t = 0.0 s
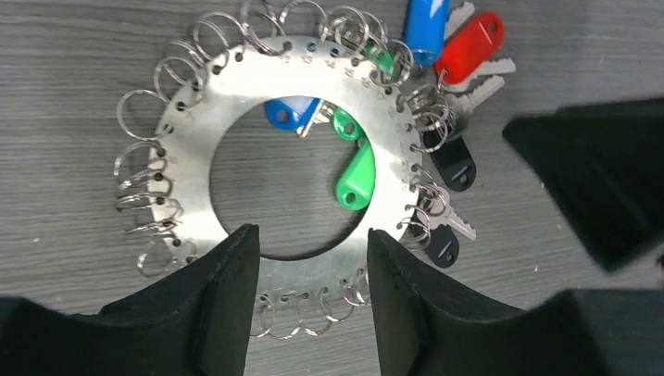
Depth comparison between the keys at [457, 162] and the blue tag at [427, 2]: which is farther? keys
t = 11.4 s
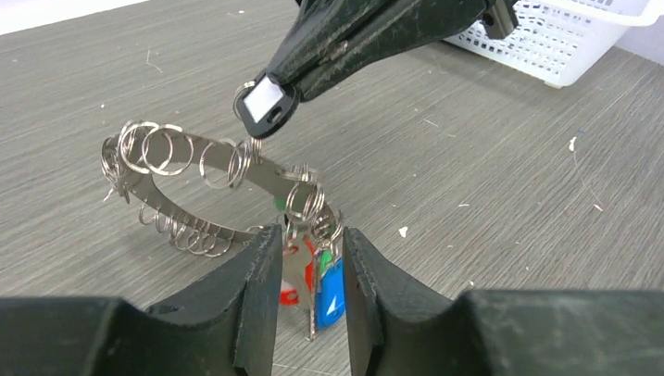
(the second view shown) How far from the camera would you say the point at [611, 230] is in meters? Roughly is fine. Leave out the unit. 0.34
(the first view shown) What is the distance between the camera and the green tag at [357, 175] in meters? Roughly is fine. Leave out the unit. 0.21
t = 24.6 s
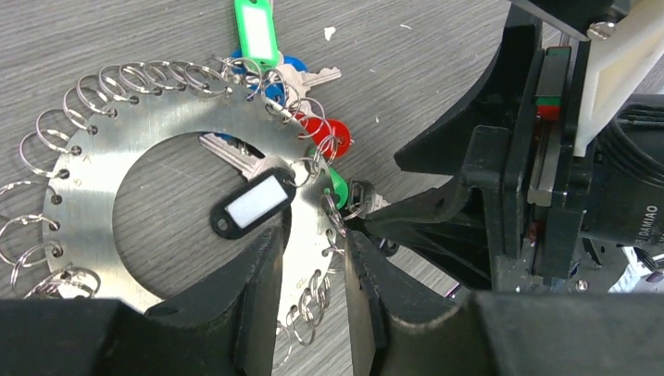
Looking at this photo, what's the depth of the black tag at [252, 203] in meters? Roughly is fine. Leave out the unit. 0.20
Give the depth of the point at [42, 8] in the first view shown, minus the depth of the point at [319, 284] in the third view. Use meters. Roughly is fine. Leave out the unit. -0.07
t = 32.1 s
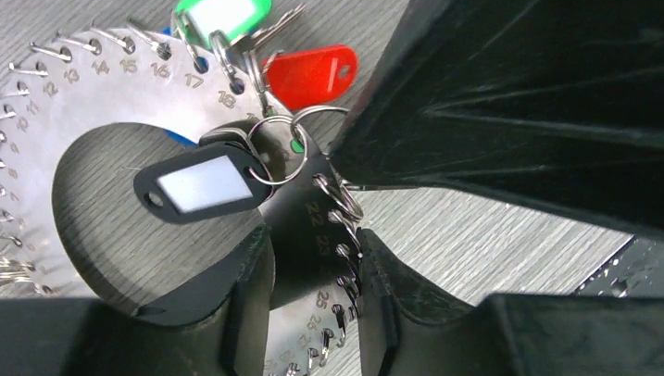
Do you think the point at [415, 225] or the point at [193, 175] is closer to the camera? point at [193, 175]
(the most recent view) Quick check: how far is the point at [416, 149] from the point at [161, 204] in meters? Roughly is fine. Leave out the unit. 0.08
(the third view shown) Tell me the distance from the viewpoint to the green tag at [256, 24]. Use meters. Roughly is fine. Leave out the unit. 0.22
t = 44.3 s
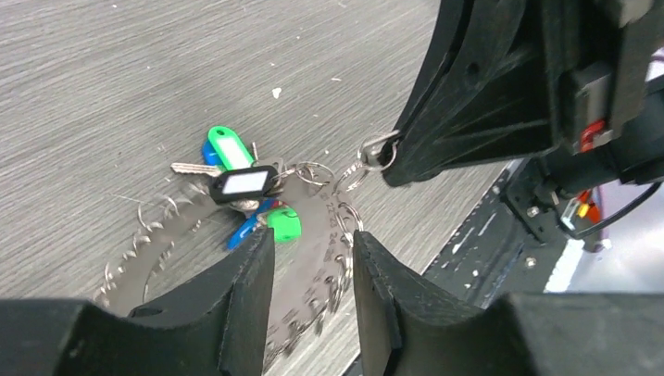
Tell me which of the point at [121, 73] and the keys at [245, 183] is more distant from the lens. point at [121, 73]
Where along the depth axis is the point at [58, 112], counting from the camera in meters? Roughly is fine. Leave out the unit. 0.24
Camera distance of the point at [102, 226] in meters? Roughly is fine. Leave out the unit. 0.23
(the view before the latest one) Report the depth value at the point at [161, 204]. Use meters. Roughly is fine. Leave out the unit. 0.12
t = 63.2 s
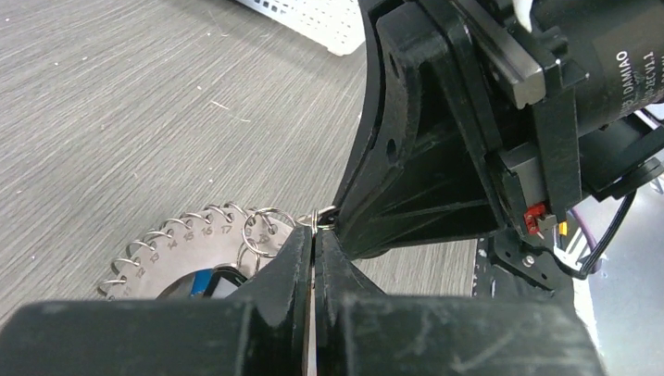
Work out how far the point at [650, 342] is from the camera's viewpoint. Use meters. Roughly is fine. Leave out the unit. 0.39
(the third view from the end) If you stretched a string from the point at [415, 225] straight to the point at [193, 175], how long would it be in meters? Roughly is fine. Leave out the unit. 0.11
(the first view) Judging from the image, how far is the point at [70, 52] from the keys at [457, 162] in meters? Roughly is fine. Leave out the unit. 0.20
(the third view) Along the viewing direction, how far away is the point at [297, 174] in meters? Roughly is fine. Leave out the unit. 0.21
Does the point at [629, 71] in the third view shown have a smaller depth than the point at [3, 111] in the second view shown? yep
